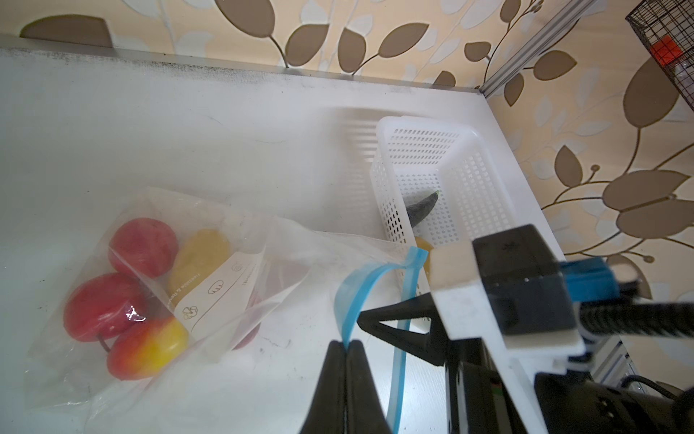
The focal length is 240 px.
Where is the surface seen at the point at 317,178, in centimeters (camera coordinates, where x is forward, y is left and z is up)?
(42.6, 5.1, 6.2)

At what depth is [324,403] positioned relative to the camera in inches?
2.58

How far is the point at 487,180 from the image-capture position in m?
0.482

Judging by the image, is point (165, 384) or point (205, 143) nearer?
point (165, 384)

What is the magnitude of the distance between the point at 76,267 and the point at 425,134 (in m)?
0.513

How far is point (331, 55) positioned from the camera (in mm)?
518

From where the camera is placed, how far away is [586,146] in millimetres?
638

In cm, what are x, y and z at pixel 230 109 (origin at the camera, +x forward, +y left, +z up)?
(40.4, 19.5, 16.7)

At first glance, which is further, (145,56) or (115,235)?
(145,56)

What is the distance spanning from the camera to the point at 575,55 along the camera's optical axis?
0.630m

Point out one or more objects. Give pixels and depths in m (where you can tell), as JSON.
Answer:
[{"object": "eggplant", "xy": [422, 208], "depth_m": 0.447}, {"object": "zipper", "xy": [360, 286]}, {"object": "potato", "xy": [201, 251]}, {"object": "red-yellow fruit", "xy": [150, 347], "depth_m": 0.231}, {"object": "bag", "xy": [94, 375], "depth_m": 0.244}]

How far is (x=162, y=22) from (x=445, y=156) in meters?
0.542

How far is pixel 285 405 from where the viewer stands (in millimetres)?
299

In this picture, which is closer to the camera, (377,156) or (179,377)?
(179,377)

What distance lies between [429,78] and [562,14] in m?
0.347

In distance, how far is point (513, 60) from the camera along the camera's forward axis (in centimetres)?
72.4

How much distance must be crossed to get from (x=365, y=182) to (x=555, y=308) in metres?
0.396

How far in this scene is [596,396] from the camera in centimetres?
12.7
